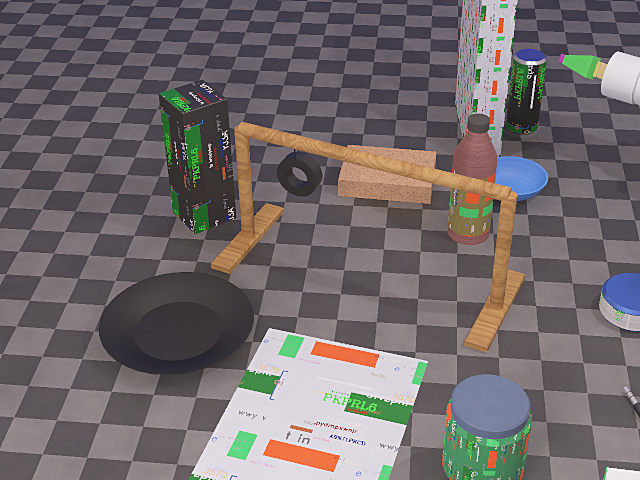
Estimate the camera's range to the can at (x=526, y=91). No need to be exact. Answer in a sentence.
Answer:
The camera is separated from the can at (x=526, y=91) by 1.6 m.
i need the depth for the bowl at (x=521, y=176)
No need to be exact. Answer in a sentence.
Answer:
In camera coordinates, the bowl at (x=521, y=176) has a depth of 1.6 m.
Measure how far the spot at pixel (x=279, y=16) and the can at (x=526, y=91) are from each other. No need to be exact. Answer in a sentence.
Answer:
Between the spot at pixel (x=279, y=16) and the can at (x=526, y=91), the distance is 0.6 m.
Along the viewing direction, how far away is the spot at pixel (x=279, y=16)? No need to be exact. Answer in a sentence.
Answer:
The distance from the camera to the spot at pixel (x=279, y=16) comes out to 2.1 m.
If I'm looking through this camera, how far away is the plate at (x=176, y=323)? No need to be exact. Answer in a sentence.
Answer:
From where the picture was taken, the plate at (x=176, y=323) is about 1.3 m away.
